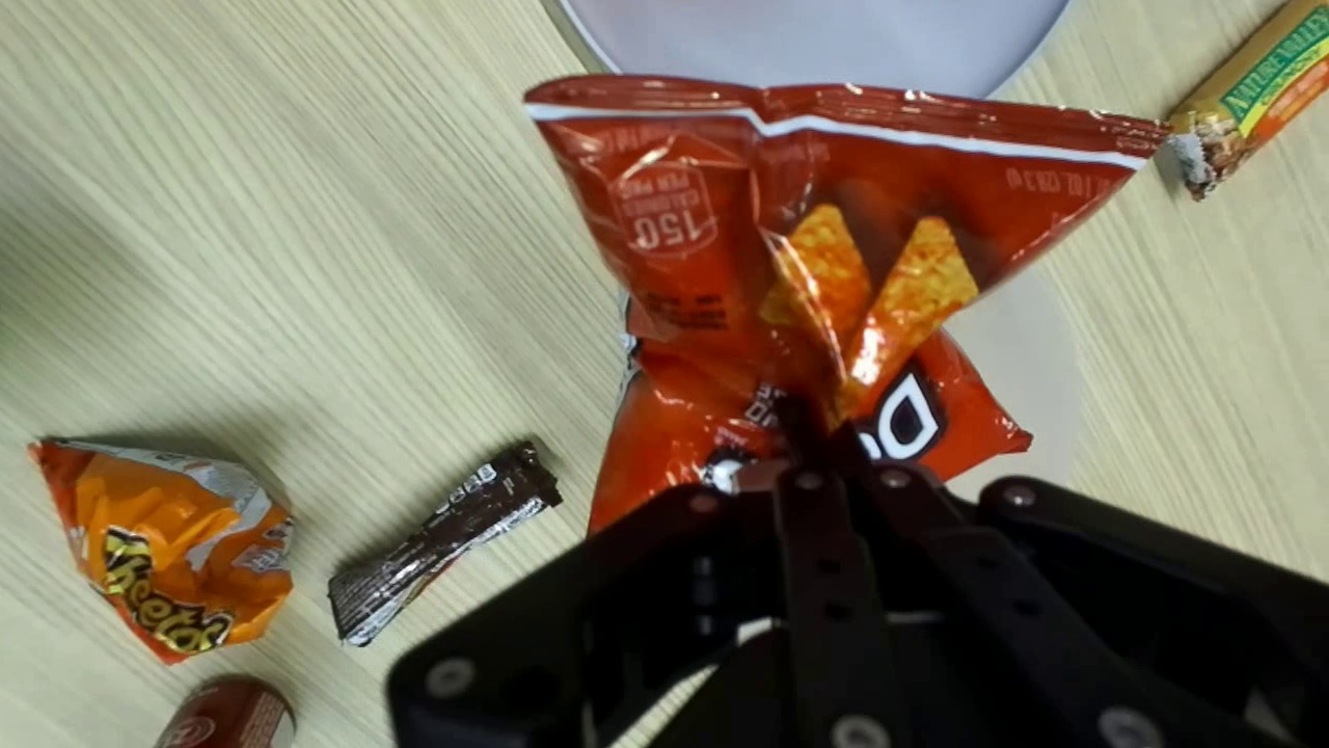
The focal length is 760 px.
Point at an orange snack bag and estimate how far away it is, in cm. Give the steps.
Pixel: (178, 531)
Endpoints: (103, 445), (261, 633)
Size in the image = √((261 − 103)² + (633 − 445)²) = 246 px
True size ≈ 10.6 cm
Depth = focal length × true size / size in the image = 760 × 10.6 / 246 = 32.7 cm
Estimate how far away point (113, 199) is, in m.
0.32
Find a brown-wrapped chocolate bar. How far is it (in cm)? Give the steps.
Pixel: (505, 495)
Endpoints: (335, 620), (543, 467)
Size in the image = √((543 − 335)² + (620 − 467)²) = 258 px
True size ≈ 12.0 cm
Depth = focal length × true size / size in the image = 760 × 12.0 / 258 = 35.3 cm
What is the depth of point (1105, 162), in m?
0.13
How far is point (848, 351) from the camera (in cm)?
13.4
